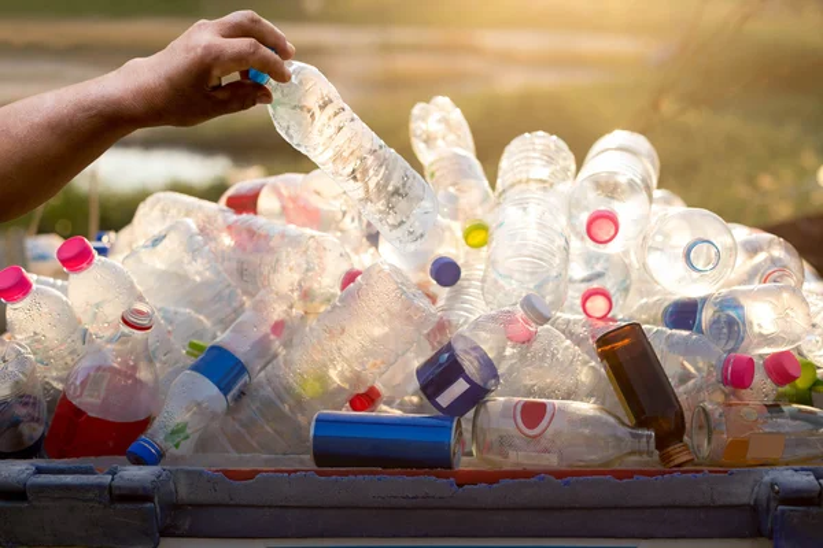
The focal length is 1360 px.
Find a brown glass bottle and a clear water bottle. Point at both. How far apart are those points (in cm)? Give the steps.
Brown glass bottle: pixel (645, 391), depth ≈ 123.4 cm
Clear water bottle: pixel (327, 363), depth ≈ 133.2 cm
Gap in the image plane ≈ 29.6 cm
Depth gap = 133.2 - 123.4 = 9.8 cm
Straight-line distance = √(gap in the image plane² + depth gap²) = √(29.6² + 9.8²) = 31.2 cm
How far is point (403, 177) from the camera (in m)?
1.44
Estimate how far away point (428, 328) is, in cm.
134.9
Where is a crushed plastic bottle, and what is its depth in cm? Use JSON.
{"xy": [351, 155], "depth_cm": 144.8}
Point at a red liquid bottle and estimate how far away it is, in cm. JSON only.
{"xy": [107, 393], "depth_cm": 127.8}
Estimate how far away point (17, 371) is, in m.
1.29
